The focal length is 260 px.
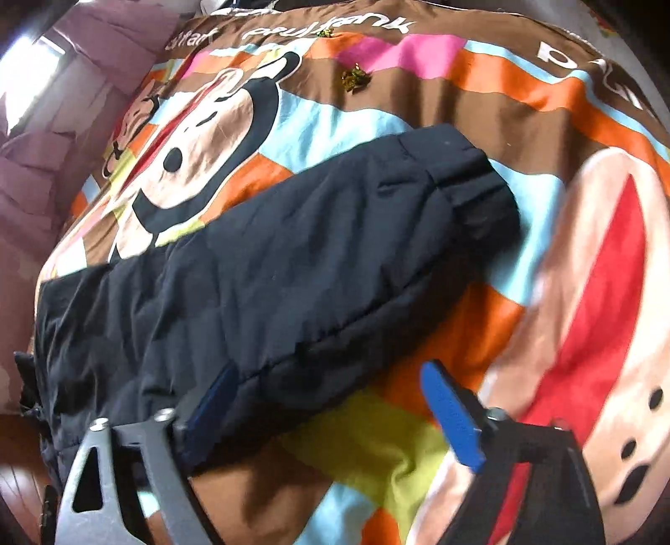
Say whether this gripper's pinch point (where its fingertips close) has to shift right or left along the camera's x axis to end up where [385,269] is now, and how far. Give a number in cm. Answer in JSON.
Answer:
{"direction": "right", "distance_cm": 2.6}

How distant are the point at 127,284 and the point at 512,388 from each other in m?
0.291

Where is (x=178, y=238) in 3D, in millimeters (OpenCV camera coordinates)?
(-131, -44, 193)

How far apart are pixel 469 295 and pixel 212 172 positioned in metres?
0.256

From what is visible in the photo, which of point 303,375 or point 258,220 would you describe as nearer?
point 303,375

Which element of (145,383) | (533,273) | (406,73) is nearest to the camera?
(533,273)

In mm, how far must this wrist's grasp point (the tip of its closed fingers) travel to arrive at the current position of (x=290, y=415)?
42

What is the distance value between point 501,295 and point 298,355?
4.72 inches

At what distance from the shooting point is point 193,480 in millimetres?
115

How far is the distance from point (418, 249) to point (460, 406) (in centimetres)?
7.6

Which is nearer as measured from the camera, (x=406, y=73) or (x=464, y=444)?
(x=464, y=444)

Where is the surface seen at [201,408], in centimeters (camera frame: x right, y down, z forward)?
(-4.5, 4.1, 7.5)

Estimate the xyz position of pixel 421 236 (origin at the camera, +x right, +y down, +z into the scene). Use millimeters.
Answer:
(45, -27, 122)

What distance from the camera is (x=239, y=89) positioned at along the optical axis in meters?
0.253

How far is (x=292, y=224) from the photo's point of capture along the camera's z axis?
0.154 m

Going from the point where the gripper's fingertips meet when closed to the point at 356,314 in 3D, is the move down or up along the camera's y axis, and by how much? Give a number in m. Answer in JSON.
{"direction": "up", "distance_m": 0.025}

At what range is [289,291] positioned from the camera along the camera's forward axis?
5.50 inches

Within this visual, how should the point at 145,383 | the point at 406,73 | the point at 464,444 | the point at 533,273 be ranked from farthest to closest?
the point at 406,73
the point at 145,383
the point at 533,273
the point at 464,444

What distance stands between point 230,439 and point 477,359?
0.497ft

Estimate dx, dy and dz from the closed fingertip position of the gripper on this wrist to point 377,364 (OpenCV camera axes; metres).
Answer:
(0.024, 0.002, 0.000)

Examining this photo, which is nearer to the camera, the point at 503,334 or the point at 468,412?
the point at 468,412

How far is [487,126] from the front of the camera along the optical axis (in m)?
0.143

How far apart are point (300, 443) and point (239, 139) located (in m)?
0.283

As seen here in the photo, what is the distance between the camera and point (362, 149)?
5.97 inches

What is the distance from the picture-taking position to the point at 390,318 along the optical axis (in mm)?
121

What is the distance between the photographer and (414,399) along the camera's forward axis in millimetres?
131

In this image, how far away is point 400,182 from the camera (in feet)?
0.440
